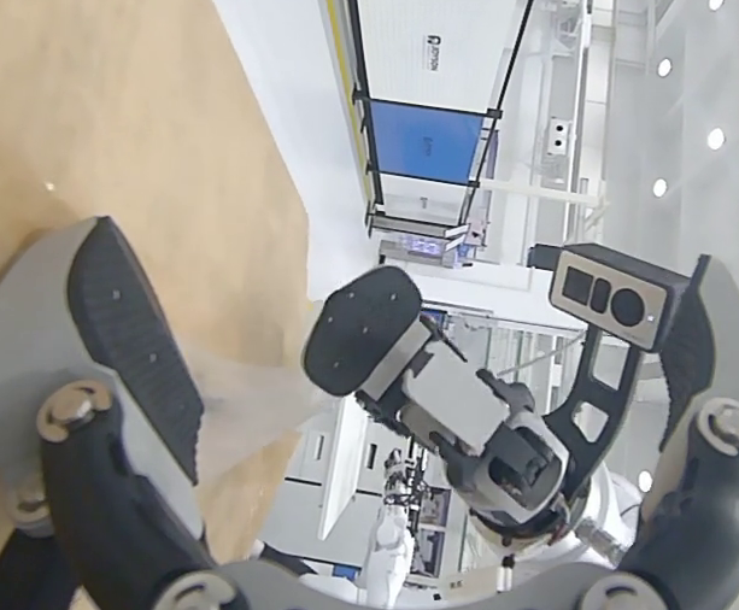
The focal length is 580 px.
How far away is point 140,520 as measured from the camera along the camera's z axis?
0.244 ft

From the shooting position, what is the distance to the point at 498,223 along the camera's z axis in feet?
25.215

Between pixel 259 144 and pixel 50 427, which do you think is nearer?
pixel 50 427

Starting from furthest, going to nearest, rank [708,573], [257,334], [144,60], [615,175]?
[615,175] > [257,334] > [144,60] > [708,573]

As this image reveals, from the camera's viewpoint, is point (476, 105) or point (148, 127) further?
point (476, 105)

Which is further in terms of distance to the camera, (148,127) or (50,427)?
(148,127)

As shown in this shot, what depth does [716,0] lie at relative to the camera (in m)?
6.556

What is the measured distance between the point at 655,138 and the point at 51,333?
8331 millimetres

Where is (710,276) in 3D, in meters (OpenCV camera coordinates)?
(0.061, -0.005, 0.099)

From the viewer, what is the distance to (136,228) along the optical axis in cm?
16.1

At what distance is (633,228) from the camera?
23.914 feet

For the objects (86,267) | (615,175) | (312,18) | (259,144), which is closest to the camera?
(86,267)

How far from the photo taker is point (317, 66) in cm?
313.8

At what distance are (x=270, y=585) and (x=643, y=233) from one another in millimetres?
8121

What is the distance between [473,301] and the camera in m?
7.118

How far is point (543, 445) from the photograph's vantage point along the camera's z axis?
0.815 ft

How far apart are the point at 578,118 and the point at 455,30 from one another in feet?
14.973

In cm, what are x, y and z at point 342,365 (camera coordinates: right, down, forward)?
(-1.2, 2.8, 27.4)

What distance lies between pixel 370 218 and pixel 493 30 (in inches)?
129.17

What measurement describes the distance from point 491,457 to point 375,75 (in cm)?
395.9

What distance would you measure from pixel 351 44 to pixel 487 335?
200.27 inches

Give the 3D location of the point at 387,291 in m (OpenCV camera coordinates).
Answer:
(0.009, -0.006, 0.262)

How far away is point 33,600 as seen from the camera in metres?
0.082
